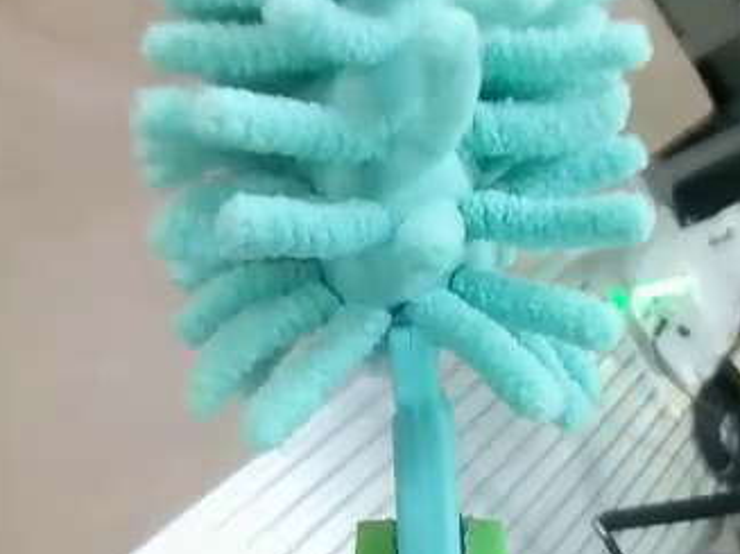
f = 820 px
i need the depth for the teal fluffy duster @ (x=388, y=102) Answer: 11 cm
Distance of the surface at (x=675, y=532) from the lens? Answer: 99 cm
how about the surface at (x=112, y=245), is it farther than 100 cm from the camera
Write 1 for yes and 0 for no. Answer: 0
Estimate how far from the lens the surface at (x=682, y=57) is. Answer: 111 cm
